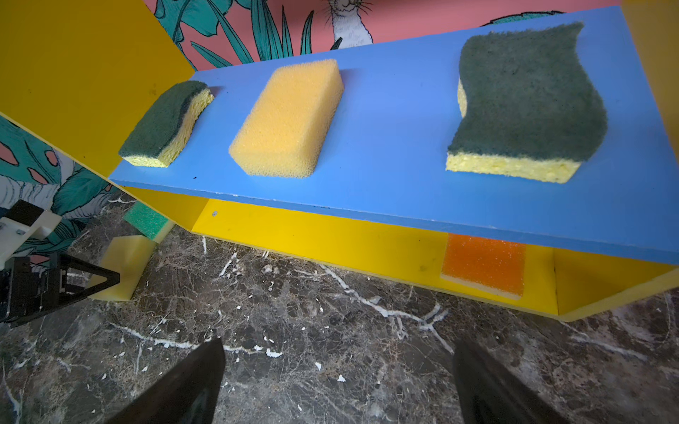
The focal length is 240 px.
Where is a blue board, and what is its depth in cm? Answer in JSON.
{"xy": [380, 178], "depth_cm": 17.3}
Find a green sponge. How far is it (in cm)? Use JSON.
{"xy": [154, 225], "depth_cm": 42.7}
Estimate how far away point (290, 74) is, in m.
0.23
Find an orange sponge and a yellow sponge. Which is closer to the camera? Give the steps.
Orange sponge: at (482, 262), depth ≈ 23.2 cm
Yellow sponge: at (277, 145), depth ≈ 18.3 cm
Comparison: 18.3 < 23.2
Closer: yellow sponge
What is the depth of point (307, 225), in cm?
33.8
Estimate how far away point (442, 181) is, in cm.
15.7
